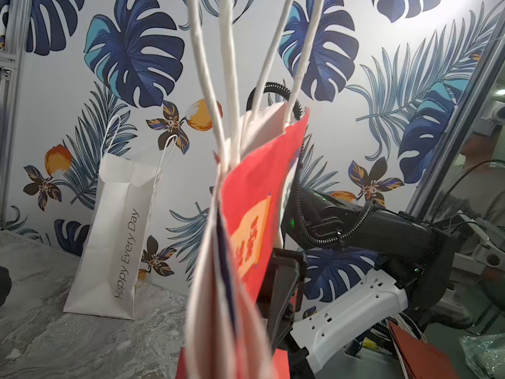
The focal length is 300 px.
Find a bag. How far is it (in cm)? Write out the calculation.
Pixel: (106, 277)
Endpoints: (98, 314), (133, 161)
Size in the image = √((133 - 98)² + (314 - 161)²) = 157 px
True size ≈ 33.5 cm
Distance from the camera = focal length · true size / size in the image = 300 · 33.5 / 157 = 64.0 cm
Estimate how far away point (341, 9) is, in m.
0.63
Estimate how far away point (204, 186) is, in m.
0.76
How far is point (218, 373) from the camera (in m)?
0.07
